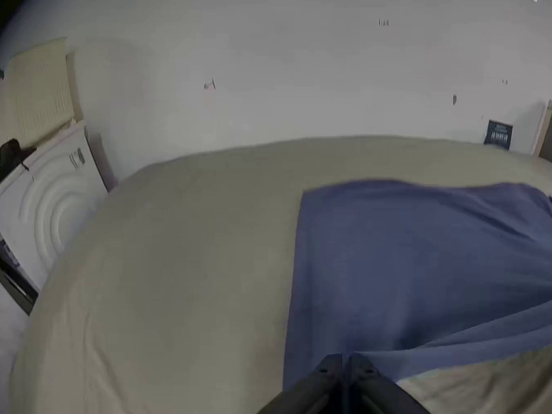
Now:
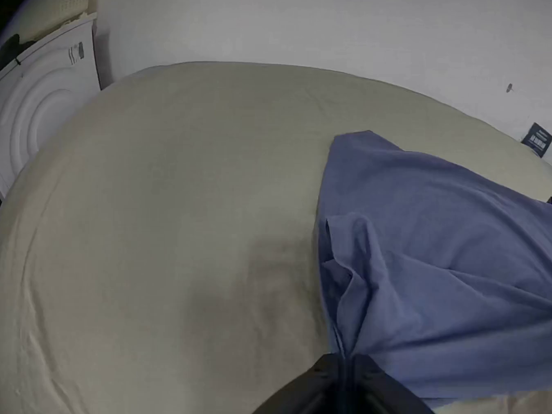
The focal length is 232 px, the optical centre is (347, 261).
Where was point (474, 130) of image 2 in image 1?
[432, 151]
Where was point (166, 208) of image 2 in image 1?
[201, 279]
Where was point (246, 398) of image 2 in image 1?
[276, 387]
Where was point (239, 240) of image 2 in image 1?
[257, 290]
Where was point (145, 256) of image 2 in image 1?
[193, 312]
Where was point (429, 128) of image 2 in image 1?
[387, 167]
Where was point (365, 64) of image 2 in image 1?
[326, 124]
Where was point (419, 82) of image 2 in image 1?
[376, 125]
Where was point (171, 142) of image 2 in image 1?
[190, 232]
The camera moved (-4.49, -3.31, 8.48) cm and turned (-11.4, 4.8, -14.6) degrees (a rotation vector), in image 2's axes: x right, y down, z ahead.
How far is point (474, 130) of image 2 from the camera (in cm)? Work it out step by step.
In image 1: (432, 151)
Lens distortion: too large to triangulate
Depth ~ 54.3 cm
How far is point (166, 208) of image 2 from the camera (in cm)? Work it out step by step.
In image 1: (201, 279)
Lens distortion: too large to triangulate
Depth ~ 18.5 cm
